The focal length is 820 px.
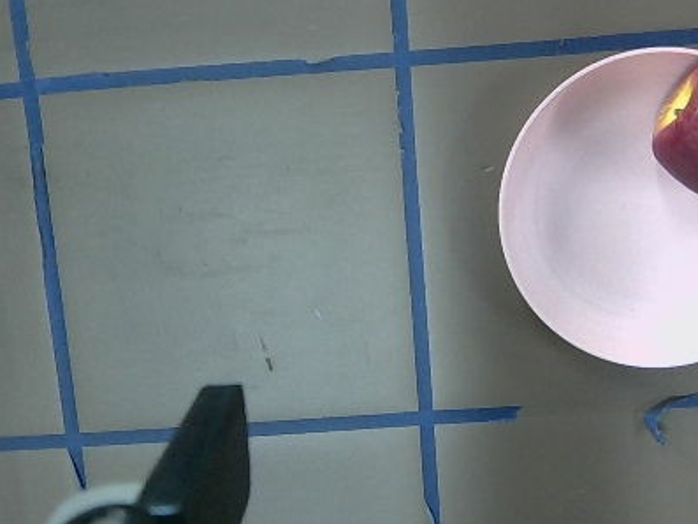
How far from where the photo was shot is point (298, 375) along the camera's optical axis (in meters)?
0.56

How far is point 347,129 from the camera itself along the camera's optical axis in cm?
52.1

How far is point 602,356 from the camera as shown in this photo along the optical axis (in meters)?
0.51

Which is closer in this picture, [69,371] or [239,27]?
[239,27]

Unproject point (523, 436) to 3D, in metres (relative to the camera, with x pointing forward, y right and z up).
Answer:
(0.550, 0.116, -0.117)

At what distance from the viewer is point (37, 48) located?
53.2 centimetres

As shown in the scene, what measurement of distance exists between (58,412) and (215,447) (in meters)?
0.49

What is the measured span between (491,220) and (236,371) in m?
0.20

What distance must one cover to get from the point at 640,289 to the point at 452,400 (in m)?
0.14

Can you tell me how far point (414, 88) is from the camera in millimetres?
512

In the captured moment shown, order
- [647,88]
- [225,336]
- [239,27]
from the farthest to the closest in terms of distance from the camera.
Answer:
[225,336]
[239,27]
[647,88]

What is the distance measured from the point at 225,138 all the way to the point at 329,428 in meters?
0.20

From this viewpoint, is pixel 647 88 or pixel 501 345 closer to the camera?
pixel 647 88

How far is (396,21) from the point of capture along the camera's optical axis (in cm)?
50.4

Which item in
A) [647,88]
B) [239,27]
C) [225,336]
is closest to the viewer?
[647,88]

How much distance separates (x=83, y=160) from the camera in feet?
1.78

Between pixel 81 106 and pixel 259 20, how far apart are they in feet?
0.41

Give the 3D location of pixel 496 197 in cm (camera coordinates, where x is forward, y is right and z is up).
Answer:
(51.9, 9.4, 4.1)

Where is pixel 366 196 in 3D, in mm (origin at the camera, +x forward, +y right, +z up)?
(528, 11, 42)

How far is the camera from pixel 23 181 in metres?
0.55

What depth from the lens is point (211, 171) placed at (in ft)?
1.76

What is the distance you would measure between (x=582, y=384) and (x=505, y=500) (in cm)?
9.6

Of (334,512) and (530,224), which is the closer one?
(530,224)
